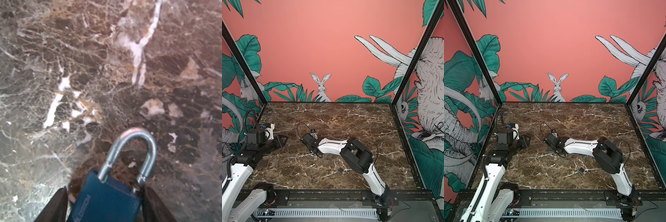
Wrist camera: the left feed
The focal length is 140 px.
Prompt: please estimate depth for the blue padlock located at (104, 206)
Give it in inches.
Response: 3.4 inches

